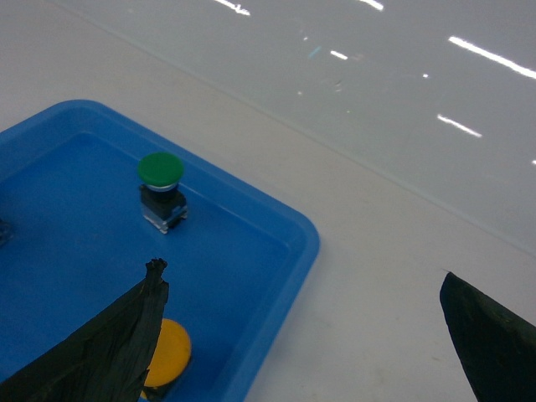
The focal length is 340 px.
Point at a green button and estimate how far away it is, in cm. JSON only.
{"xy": [161, 169], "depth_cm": 27.6}
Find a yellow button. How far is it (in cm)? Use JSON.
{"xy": [172, 355], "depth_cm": 19.7}
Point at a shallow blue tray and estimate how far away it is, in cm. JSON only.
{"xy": [240, 257], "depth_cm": 32.7}
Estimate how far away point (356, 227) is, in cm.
38.6
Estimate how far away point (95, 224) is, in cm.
31.5
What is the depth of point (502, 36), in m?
0.363
